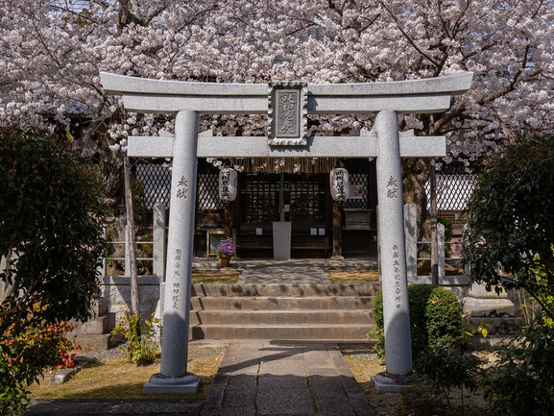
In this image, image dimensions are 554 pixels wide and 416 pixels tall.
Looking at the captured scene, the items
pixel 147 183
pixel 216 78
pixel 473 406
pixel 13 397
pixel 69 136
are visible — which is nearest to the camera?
pixel 13 397

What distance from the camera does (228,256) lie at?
15413 millimetres

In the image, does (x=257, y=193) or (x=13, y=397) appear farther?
(x=257, y=193)

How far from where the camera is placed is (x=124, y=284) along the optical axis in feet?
37.0

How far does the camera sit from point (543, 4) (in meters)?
11.6

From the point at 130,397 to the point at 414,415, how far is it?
3.73 metres

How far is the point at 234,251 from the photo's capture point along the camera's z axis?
1707 centimetres

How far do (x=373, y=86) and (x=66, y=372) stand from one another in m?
6.56

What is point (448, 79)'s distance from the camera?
24.5ft

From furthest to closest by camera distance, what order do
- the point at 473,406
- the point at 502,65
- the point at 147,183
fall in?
the point at 147,183 > the point at 502,65 > the point at 473,406

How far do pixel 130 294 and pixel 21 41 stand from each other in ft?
21.7

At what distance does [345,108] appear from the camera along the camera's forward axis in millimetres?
7584

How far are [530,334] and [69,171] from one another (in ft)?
16.4

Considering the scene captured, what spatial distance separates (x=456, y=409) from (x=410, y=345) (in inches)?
51.5

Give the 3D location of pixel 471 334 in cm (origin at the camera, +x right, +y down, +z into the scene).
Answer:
(343, 223, 883)

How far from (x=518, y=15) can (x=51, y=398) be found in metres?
11.7

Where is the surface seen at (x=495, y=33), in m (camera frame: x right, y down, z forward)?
(4.93, -3.94, 11.30)

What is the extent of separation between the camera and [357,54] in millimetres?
11397

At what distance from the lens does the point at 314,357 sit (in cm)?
879

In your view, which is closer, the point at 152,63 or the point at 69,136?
the point at 69,136

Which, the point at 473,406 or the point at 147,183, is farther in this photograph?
the point at 147,183

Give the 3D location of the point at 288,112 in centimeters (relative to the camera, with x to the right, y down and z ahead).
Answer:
(17, -141, 746)

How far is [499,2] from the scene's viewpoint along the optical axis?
445 inches
